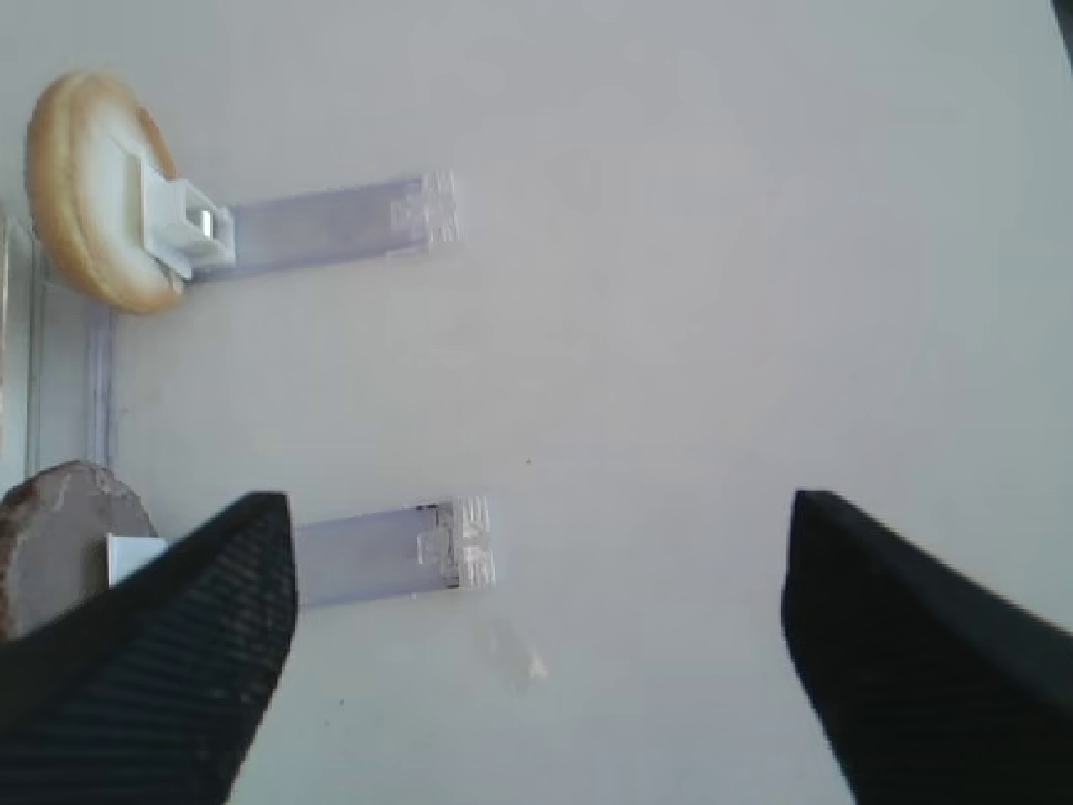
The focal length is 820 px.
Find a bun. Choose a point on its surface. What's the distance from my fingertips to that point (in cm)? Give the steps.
Where the fingertips would meet: at (538, 544), depth ≈ 12.2 cm
Bun: at (88, 133), depth ≈ 29.4 cm
Ahead = object depth - fingertip depth = 29.4 - 12.2 = 17.2 cm
Right of the fingertips ≈ -16.1 cm
Down from the fingertips ≈ -11.2 cm
Total distance = √(ahead² + right² + down²) = √(17.2² + (-16.1)² + (-11.2)²) = 26.1 cm
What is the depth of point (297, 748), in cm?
32.5
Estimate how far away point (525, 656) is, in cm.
32.4
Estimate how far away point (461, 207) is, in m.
0.368
